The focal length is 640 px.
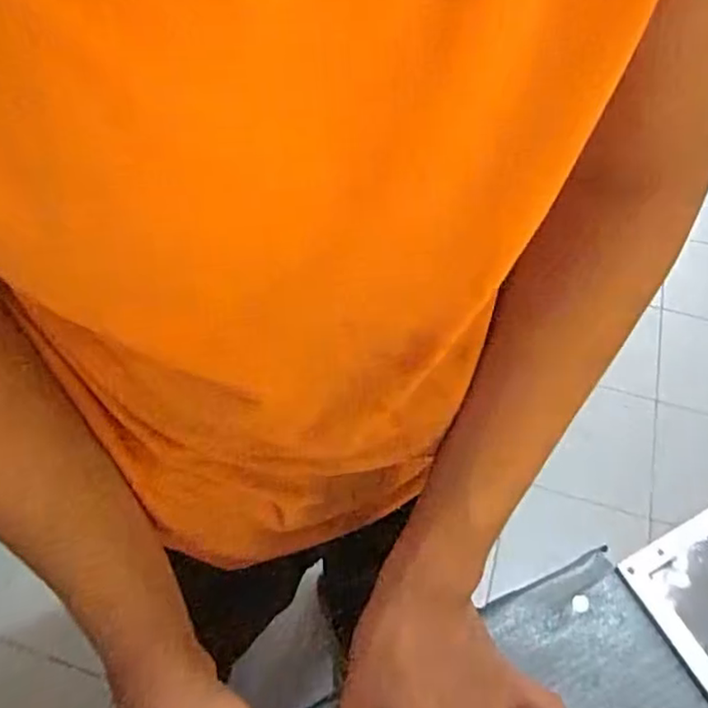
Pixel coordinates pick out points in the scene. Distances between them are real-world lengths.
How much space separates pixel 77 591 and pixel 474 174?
0.991ft

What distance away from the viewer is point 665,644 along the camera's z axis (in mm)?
470

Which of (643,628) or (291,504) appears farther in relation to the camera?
(643,628)

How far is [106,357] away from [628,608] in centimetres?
41.5

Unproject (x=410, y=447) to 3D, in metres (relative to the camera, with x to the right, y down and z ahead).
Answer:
(0.034, 0.053, 0.373)

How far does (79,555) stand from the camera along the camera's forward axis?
1.198ft

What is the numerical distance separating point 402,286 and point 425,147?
0.236 ft

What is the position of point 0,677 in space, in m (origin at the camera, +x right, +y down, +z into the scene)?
(-0.641, 0.586, 1.266)

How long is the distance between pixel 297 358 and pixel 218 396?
0.158ft

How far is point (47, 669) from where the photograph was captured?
1.294 meters

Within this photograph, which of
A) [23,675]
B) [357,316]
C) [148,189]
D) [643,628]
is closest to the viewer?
[148,189]

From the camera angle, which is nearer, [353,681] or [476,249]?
[476,249]

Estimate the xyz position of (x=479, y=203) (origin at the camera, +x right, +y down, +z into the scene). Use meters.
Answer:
(0.052, -0.062, 0.252)

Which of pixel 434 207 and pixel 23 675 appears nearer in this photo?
pixel 434 207

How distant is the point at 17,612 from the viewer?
51.85 inches

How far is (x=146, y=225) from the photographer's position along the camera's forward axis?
23.6 cm

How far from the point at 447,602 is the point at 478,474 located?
0.077 meters

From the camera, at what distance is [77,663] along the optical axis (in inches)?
51.39

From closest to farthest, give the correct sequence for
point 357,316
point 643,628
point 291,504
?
point 357,316 < point 291,504 < point 643,628

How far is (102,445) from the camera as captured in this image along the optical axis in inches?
14.84

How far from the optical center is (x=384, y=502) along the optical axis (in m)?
0.480

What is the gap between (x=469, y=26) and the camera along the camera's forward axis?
0.193 metres

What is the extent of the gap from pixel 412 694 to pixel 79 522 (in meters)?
0.209
